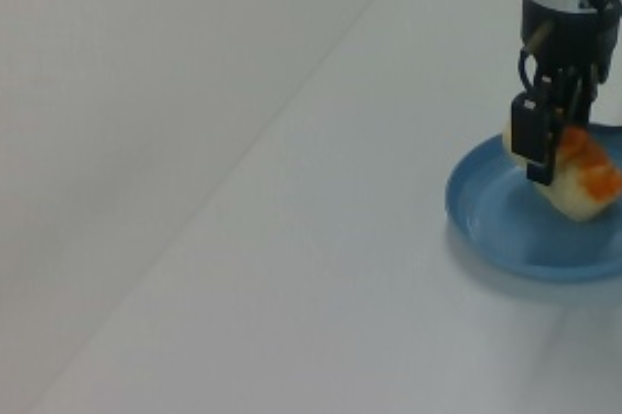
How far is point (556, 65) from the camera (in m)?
1.00
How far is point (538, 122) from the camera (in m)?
1.00
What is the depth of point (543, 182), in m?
1.08
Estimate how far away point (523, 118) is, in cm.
100.8
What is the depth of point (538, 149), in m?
1.02
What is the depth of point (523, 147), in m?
1.04
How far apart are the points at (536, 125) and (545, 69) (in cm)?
4.2
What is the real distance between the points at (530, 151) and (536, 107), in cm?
5.0
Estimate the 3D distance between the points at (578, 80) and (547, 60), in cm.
3.8
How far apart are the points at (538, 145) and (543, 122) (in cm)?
2.0
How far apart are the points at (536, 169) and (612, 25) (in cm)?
14.0
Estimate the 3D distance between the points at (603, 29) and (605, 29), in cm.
0.2
